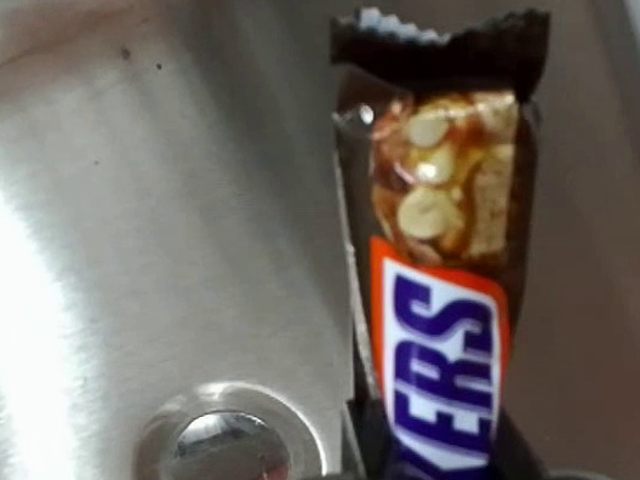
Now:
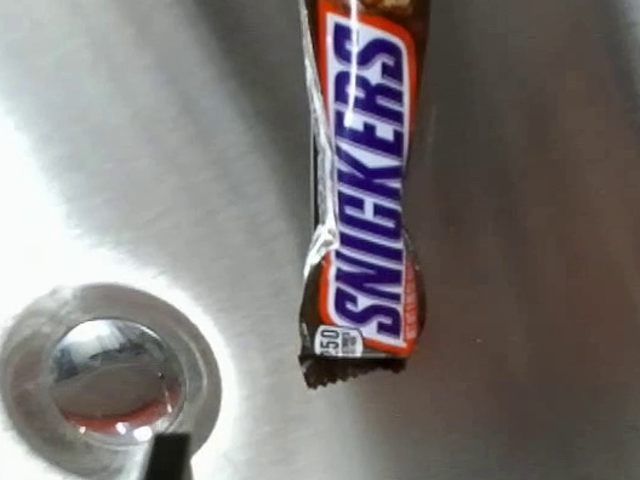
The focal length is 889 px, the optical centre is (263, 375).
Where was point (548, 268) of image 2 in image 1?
[608, 381]
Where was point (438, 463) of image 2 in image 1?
out of view
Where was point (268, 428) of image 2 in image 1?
out of view
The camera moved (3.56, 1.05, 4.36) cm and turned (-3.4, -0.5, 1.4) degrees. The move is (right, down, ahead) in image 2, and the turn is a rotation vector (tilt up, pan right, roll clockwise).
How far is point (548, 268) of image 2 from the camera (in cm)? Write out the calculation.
Match in image 1: (608, 381)
Lens distortion: small
With the camera's turn undone = (608, 381) rotated by (3.4, 0.5, -1.4) degrees = (617, 320)
Disparity in x = 617 - 548 = 69 px
Pixels from centre = 617 - 263 = 354 px
Depth = (focal length * move right - pixels from centre * move ahead) / disparity = (889 * 3.56 - 354 * 4.36) / 69 = (3164.84 - 1543.44) / 69 = 1621.4 / 69 = 23.5 cm
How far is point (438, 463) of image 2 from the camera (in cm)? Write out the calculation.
Match in image 1: out of view, so can't triangulate
Depth: about 25.0 cm
